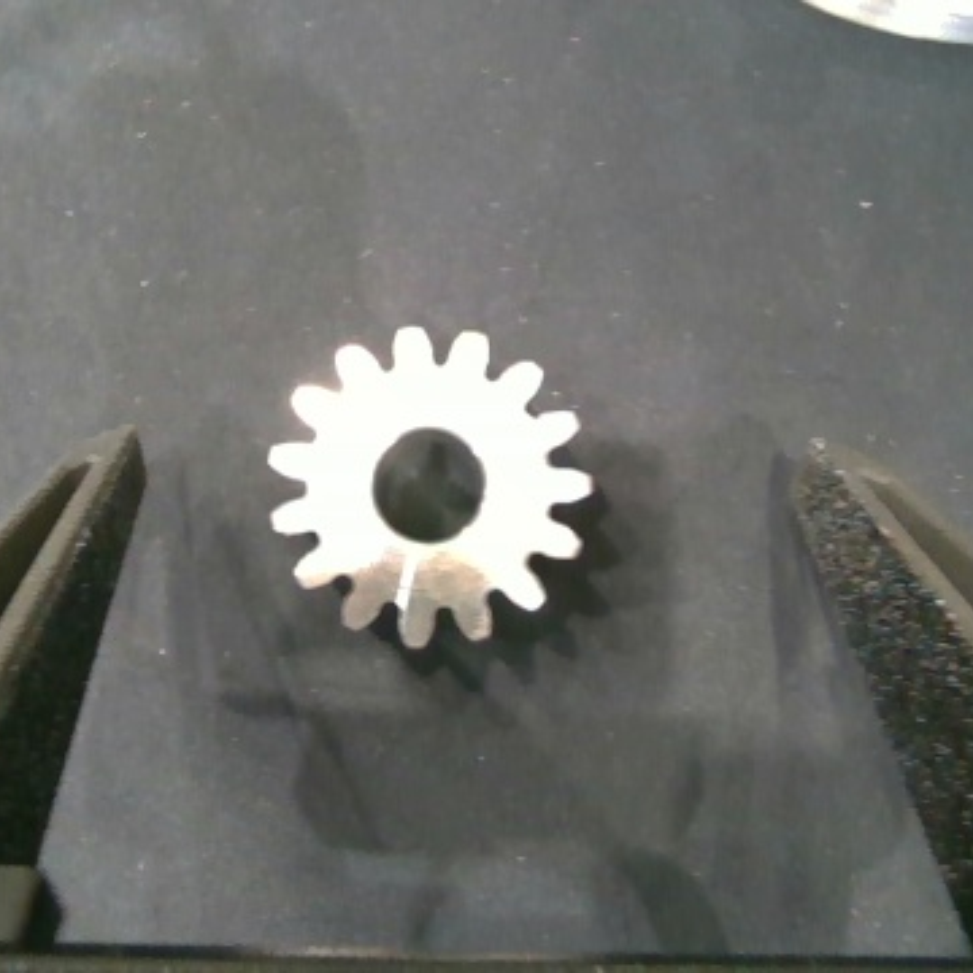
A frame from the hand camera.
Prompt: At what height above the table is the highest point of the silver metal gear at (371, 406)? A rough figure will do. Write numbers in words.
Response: Twenty-seven millimetres.

